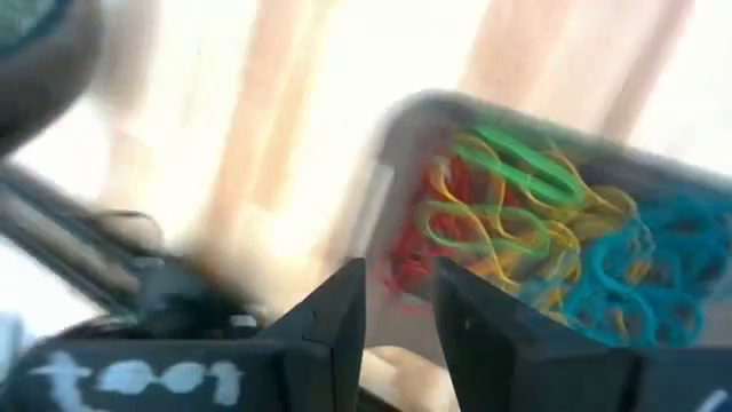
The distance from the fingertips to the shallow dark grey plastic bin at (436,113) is 145mm.
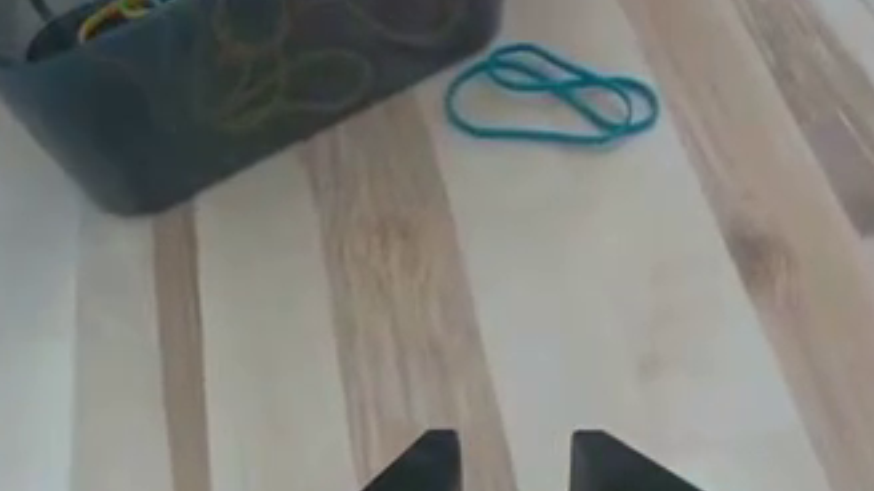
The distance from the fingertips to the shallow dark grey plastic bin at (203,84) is 215mm.
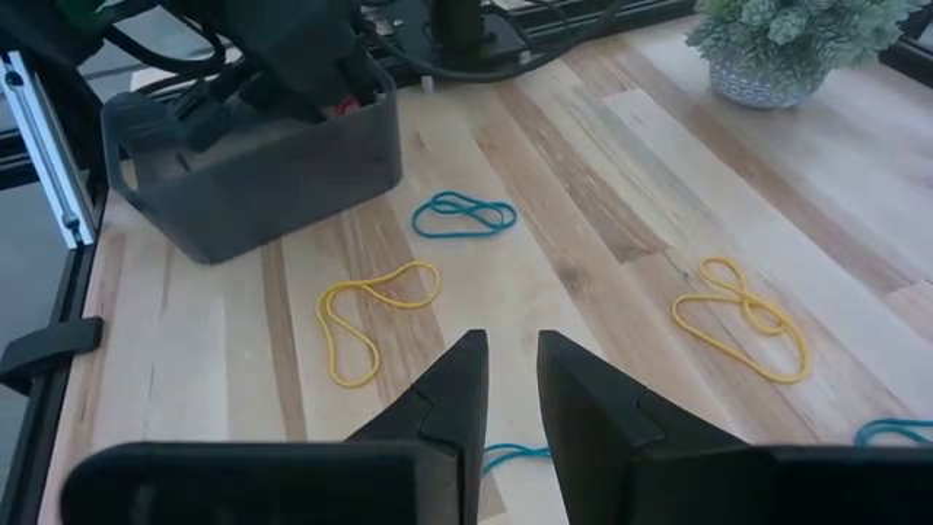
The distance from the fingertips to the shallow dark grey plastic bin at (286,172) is 267mm.
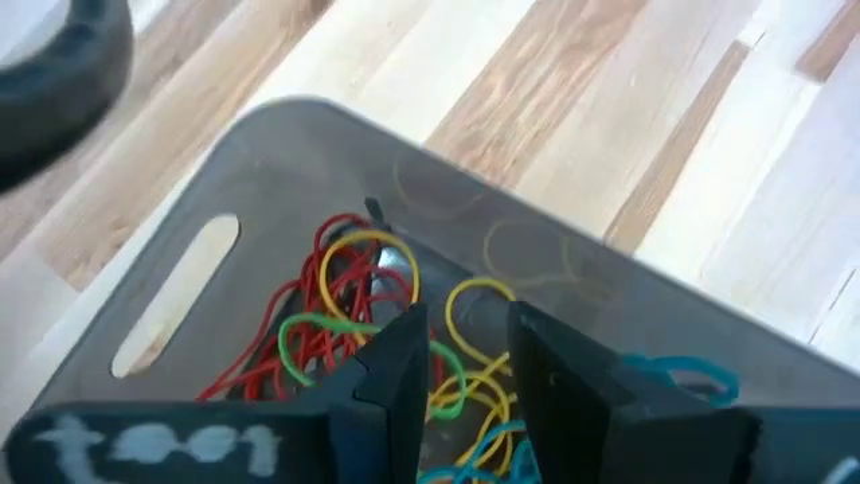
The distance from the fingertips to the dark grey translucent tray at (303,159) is 136mm.
